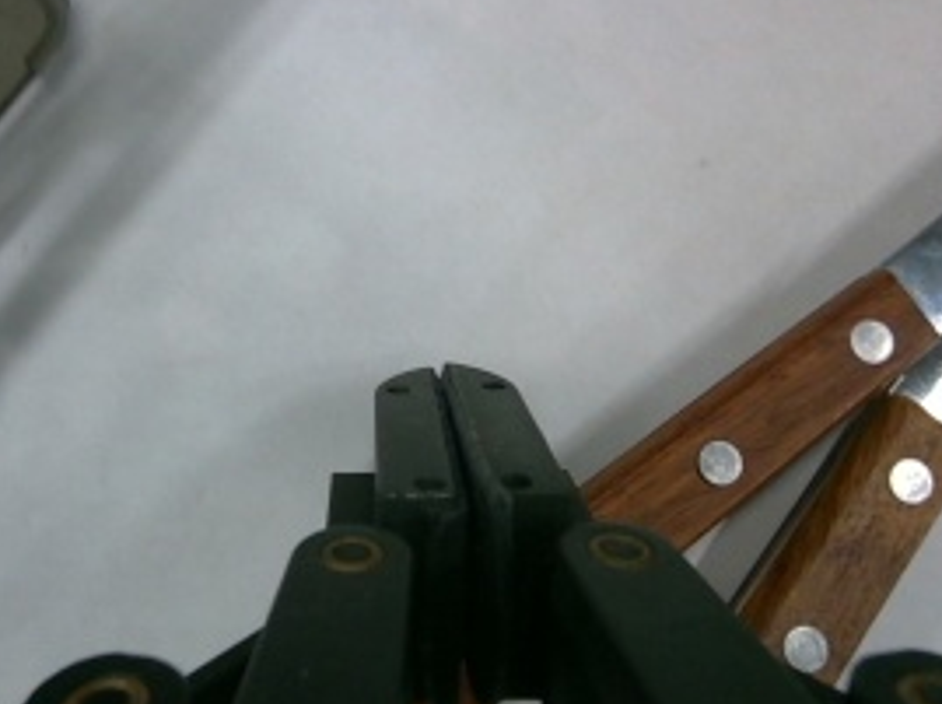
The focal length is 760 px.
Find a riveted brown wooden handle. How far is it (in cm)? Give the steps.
Position in the image: (838, 555)
Endpoints: (802, 502), (904, 564)
Apparent span = √((904 − 802)² + (564 − 502)²) = 119 px
Real span ≈ 1.5 cm
Depth = focal length × real span / apparent span = 760 × 1.5 / 119 = 9.6 cm
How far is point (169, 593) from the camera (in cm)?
10.7
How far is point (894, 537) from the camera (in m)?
0.096
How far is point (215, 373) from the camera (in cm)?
11.2
